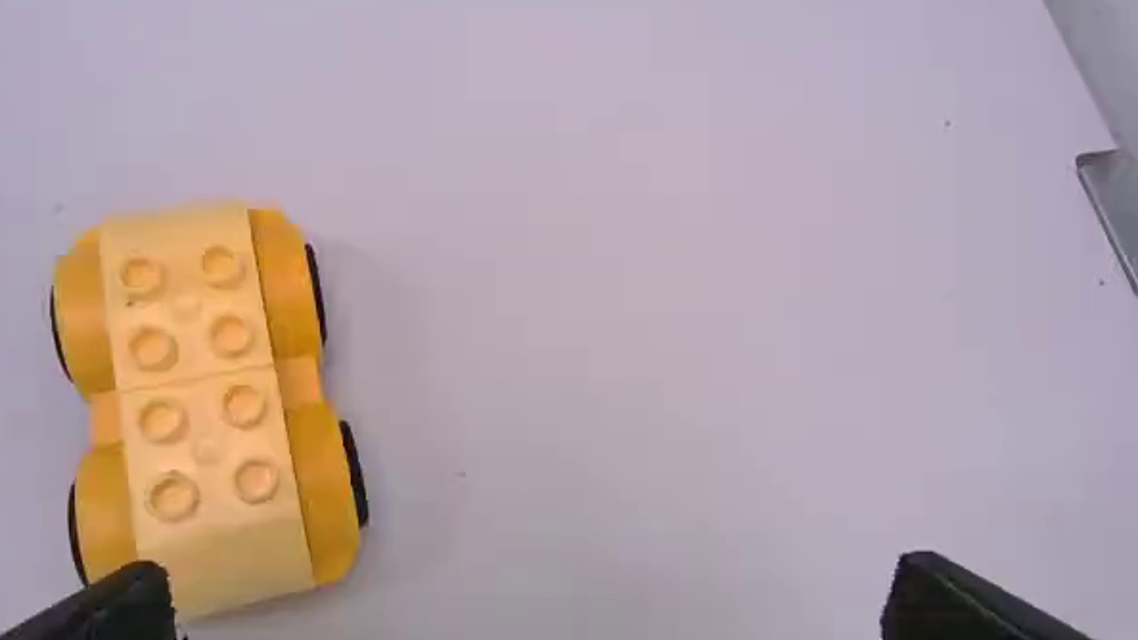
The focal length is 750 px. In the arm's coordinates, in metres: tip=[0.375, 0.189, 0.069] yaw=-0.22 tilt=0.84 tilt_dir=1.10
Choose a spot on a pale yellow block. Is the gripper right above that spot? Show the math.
Pale yellow block: pixel (209, 460)
Spot straight below the gripper: (424, 603)
Error right in the picture ~ -0.051 m
Error up in the picture ~ 0.027 m
Picture right, in the arm's axes = (cos(yaw), sin(yaw)) = (cos(-0.22), sin(-0.22)) = (0.976, -0.218)
Picture up, in the arm's axes = (-sin(yaw), cos(yaw)) = (0.218, 0.976)
Move = error right * picture right + error up * picture up = -0.051 * (0.976, -0.218) + 0.027 * (0.218, 0.976) = (-0.044, 0.037) m
Goal = tip + move = (0.375, 0.189) + (-0.044, 0.037) = (0.331, 0.226) m
Length of the move = sqrt((-0.044)**2 + 0.037**2) = 0.057 m
Lined up (within 0.02 m)? 0.057 >= 0.02, so no
